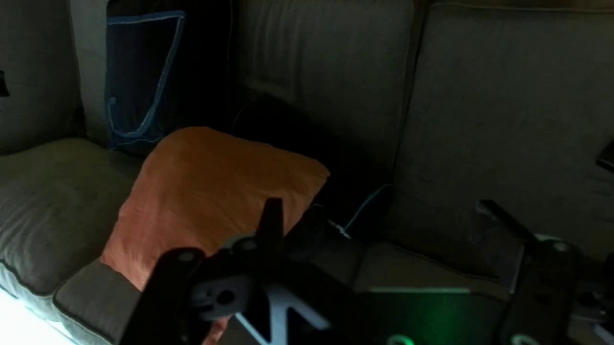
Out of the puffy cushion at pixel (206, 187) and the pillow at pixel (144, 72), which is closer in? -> The puffy cushion
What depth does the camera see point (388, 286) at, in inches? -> Roughly 29 inches
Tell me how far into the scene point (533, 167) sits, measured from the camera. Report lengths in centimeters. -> Roughly 70 centimeters
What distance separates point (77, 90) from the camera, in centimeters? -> Roughly 125 centimeters
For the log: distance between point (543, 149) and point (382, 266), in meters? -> Roughly 0.40 meters
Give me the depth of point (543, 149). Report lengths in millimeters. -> Roughly 685 millimeters
